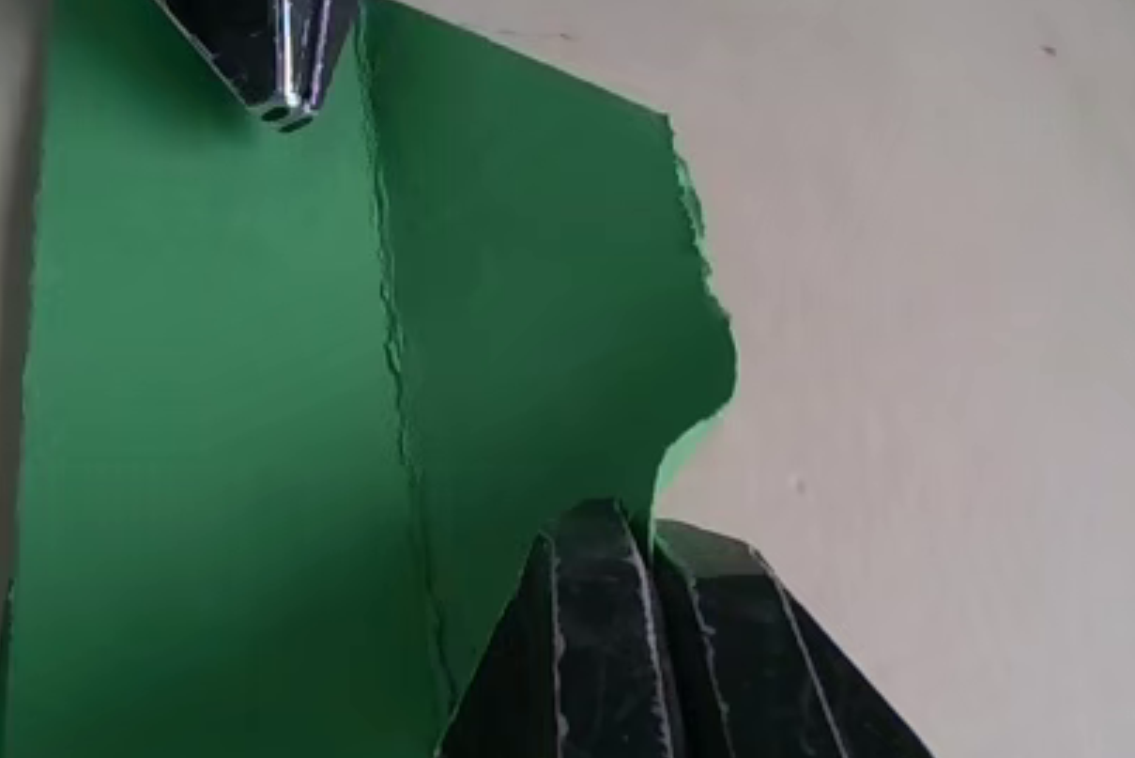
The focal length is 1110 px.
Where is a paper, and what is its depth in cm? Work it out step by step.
Location: (345, 350)
Opposite edges: (31, 328), (730, 383)
Size in pixels = sqrt((730 - 31)^2 + (383 - 328)^2) = 701 px
Physical size: about 7.3 cm
Distance from the camera = focal length * physical size / size in pixels = 1110 * 7.3 / 701 = 11.6 cm
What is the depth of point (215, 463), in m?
0.11
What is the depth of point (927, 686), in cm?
12.9
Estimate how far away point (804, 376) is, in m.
0.15
